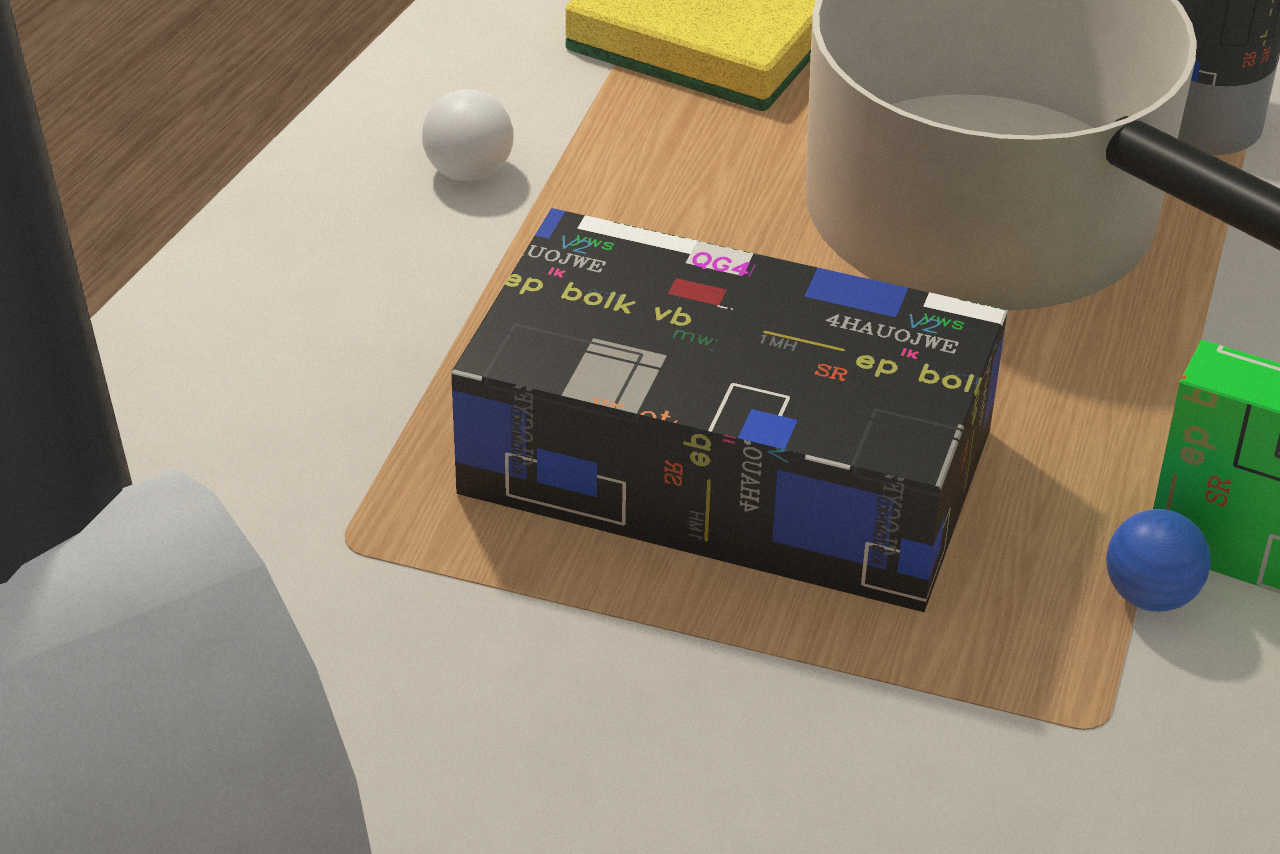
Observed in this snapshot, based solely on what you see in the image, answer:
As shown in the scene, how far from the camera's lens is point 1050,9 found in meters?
1.212

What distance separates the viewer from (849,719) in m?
0.955

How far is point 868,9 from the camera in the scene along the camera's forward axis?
119.7 centimetres

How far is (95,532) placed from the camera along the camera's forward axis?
0.457 metres

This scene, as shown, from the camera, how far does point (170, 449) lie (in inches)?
41.71

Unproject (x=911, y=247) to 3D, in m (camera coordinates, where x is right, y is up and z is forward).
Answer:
(0.120, 0.079, 1.124)

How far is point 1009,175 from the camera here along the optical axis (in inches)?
42.62

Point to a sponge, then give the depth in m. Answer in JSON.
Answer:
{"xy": [699, 42], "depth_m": 1.242}

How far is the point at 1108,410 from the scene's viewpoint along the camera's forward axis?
42.77 inches

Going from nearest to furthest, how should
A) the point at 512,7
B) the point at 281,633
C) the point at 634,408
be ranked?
the point at 281,633, the point at 634,408, the point at 512,7

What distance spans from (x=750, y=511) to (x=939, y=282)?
0.192m

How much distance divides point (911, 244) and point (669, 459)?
19.6cm

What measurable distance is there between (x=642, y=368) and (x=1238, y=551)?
24.5 centimetres

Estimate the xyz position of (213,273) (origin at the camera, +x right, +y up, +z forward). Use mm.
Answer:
(-192, 69, 1146)

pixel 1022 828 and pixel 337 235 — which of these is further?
pixel 337 235

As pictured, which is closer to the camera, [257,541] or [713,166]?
[257,541]

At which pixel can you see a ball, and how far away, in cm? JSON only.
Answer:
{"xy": [1158, 560], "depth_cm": 97.2}

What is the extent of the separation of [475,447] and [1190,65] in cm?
36.0

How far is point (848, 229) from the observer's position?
1146mm
